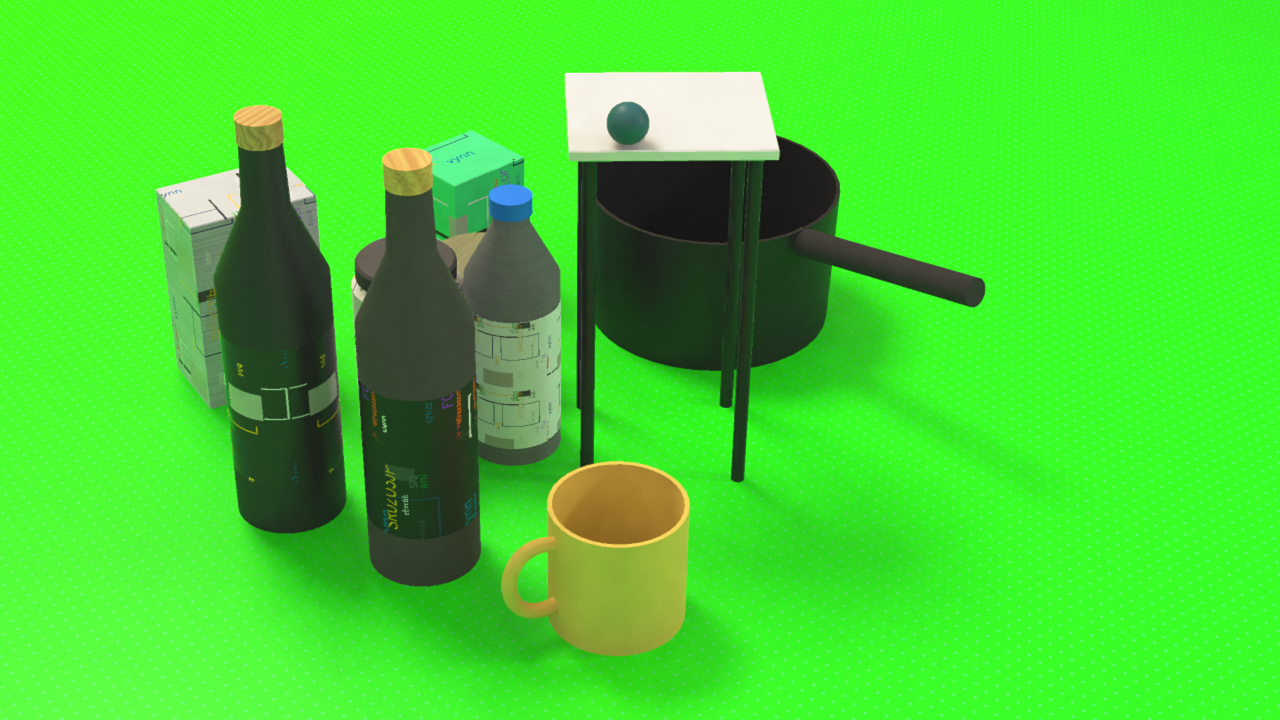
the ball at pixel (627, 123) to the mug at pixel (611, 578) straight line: 0.29 metres
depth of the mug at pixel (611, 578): 1.28 metres
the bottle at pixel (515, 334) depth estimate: 1.43 metres
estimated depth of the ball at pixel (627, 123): 1.30 metres
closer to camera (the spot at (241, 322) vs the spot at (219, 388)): The spot at (241, 322)
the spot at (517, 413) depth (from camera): 1.46 metres
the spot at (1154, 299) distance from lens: 1.70 metres
